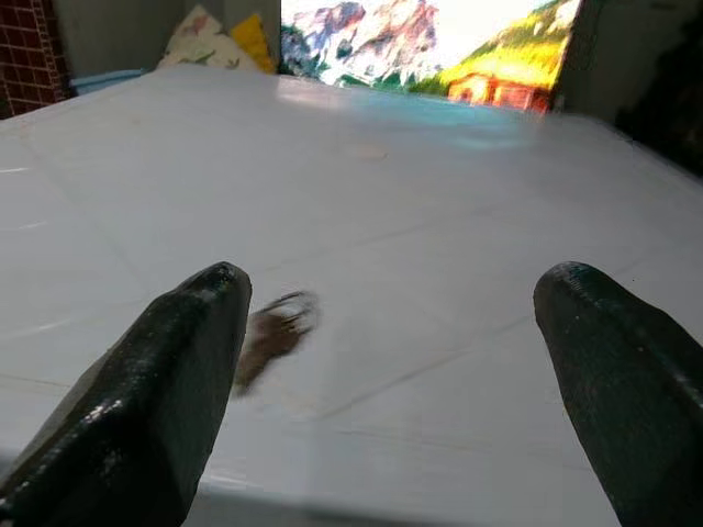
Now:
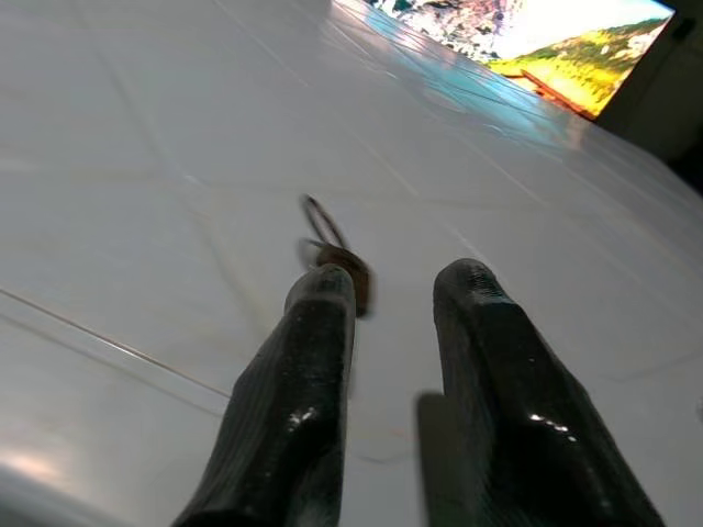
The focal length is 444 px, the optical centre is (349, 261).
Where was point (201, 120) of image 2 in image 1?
[180, 255]
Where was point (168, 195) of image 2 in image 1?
hidden
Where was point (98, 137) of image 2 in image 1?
[122, 292]
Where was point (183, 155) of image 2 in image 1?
[174, 285]
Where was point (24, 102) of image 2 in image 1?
[76, 286]
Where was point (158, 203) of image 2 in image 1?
hidden
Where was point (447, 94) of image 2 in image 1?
[374, 147]
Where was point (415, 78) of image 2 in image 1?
[344, 143]
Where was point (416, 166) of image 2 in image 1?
[340, 229]
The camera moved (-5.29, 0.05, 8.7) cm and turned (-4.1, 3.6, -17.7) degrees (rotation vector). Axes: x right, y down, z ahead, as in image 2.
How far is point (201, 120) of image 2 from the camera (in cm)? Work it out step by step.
Match in image 1: (180, 255)
Lens distortion: small
Corrected for the turn = (180, 255) rotated by (4.1, -3.6, 17.7) degrees = (161, 166)
Disparity in y = 166 - 120 = 46 px
Pixels from centre = 166 - 261 = -95 px
Depth = (focal length · move down - pixels from centre · move ahead) / disparity = (444 · 0.05 - (-95) · 8.7) / 46 = (22.2 - (-826.5)) / 46 = 848.7 / 46 = 18.4 cm
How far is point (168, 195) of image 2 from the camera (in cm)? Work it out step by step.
Match in image 1: hidden, so can't triangulate
Depth ≈ 13.8 cm
